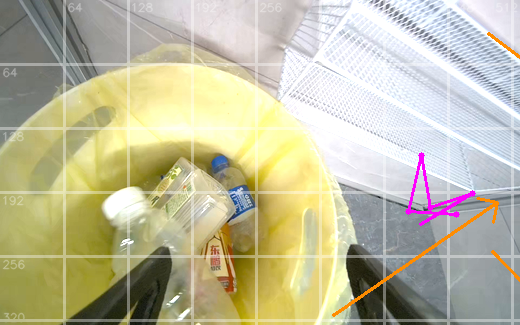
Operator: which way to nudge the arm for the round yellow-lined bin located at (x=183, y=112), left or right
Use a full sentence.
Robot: The round yellow-lined bin located at (x=183, y=112) lies to the gripper's left.
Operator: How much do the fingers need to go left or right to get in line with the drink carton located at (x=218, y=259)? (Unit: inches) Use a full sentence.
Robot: Measured sideways from the fingers, the position of the drink carton located at (x=218, y=259) is 2.0 inches to the left.
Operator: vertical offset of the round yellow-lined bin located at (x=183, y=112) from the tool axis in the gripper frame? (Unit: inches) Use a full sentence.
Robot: In end-effector coordinates, the vertical delta from the gripper's pointing axis to the round yellow-lined bin located at (x=183, y=112) is 1.0 inches up.
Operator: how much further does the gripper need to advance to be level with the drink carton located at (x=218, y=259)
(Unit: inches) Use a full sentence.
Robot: The approach depth from the fingertips to the drink carton located at (x=218, y=259) is about 3.5 inches.
